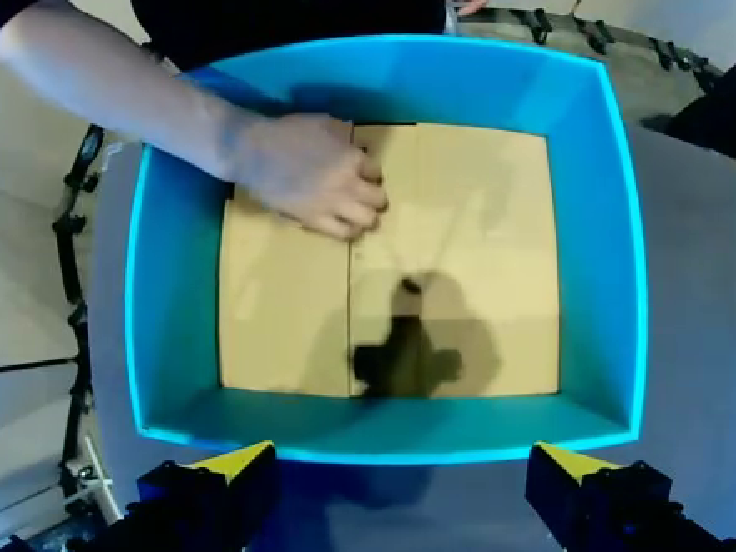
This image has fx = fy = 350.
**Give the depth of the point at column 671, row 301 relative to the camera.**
309 mm

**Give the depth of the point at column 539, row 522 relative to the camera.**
296 mm

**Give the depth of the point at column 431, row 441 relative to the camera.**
214 mm

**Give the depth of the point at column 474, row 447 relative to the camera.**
194 mm

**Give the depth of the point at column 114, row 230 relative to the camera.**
392 mm

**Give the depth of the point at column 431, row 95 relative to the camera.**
299 mm

